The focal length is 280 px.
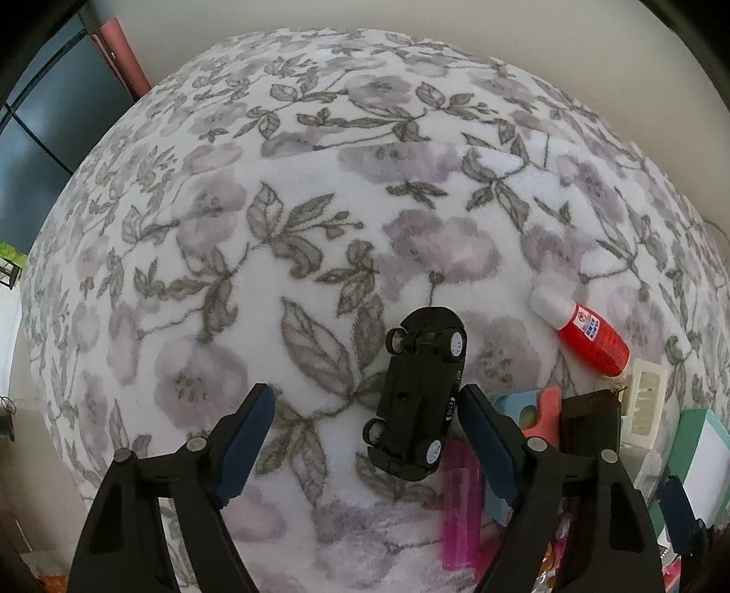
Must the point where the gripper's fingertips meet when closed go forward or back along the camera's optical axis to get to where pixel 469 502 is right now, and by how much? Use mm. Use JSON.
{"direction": "back", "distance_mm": 24}

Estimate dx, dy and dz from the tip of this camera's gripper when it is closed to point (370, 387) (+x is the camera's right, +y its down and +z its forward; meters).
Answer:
(0.003, 0.002, 0.004)

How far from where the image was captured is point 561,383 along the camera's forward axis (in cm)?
12.6

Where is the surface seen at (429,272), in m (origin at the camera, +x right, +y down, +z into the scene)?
(0.035, -0.022, 0.148)

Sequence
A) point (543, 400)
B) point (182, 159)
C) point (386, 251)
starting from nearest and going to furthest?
1. point (543, 400)
2. point (386, 251)
3. point (182, 159)

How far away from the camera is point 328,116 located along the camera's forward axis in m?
0.19

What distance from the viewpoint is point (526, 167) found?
0.15 m

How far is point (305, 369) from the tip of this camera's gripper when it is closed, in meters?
0.03

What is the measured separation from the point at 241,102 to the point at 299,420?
31.0cm

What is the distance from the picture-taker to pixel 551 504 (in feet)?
0.15

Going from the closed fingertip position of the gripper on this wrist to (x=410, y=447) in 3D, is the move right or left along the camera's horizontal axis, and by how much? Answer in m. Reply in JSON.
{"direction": "right", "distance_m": 0.019}

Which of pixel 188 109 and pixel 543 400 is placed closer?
pixel 543 400

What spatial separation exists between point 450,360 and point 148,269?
213 millimetres

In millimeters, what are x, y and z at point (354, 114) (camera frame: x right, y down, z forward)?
(-8, -165, 190)

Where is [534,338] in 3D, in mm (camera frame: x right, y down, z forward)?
(94, 14, 134)

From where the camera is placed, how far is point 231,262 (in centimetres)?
15.8

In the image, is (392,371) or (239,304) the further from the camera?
(239,304)

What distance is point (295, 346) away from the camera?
5.59 inches

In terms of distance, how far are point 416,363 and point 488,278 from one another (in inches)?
2.80

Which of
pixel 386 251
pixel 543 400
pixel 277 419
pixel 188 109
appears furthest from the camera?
pixel 188 109

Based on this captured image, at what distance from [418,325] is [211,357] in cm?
11.5

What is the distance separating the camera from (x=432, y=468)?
0.10 m

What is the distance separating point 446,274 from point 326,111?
0.18 metres

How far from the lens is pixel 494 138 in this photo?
172 millimetres

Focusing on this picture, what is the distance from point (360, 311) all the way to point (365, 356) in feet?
0.08

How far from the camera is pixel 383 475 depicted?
0.12 metres

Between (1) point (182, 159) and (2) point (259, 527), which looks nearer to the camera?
(2) point (259, 527)
